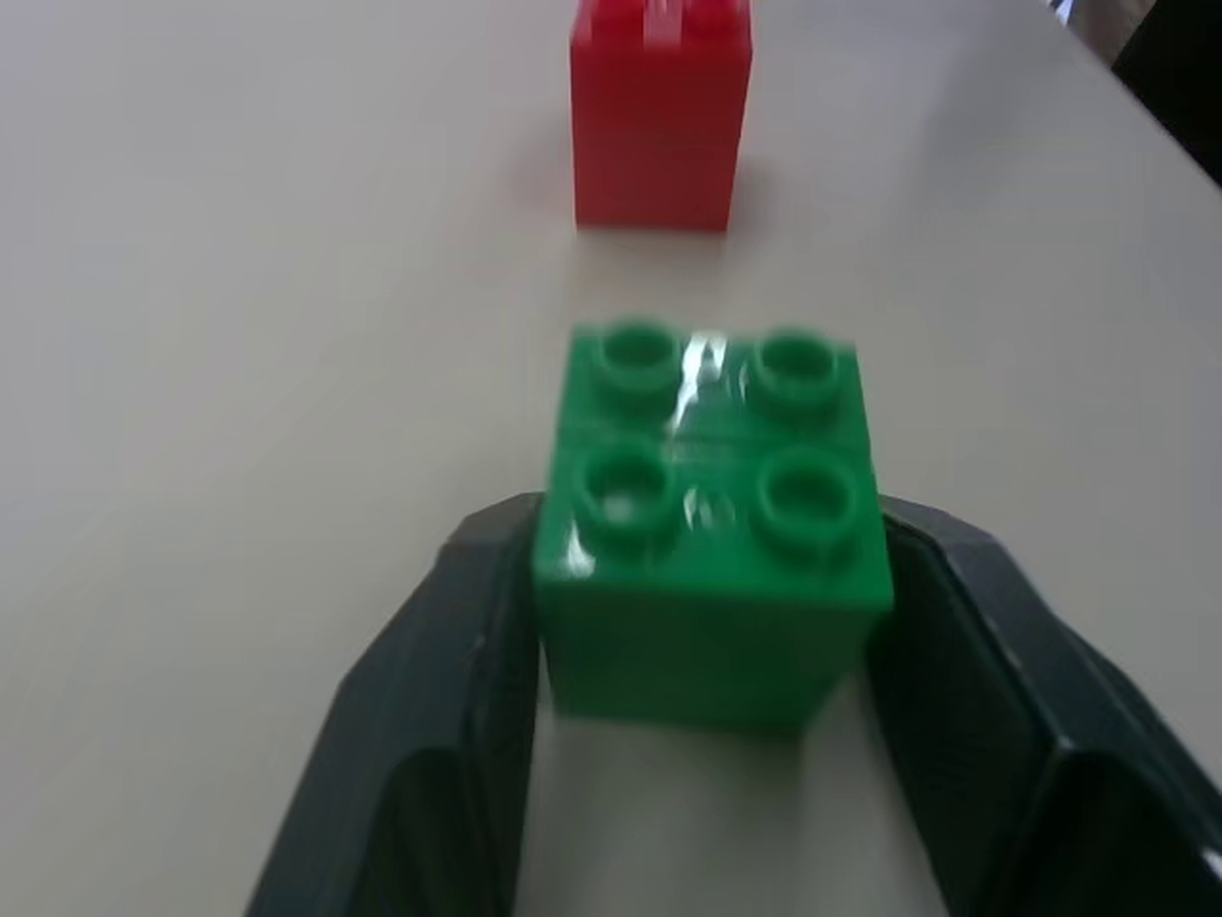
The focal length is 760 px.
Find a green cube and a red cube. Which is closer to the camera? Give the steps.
Green cube: at (715, 577), depth ≈ 7.0 cm
Red cube: at (659, 65), depth ≈ 12.9 cm
Depths: 7.0 < 12.9
Closer to the camera: green cube
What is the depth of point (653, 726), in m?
0.093
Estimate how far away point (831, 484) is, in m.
0.073
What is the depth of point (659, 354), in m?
0.087
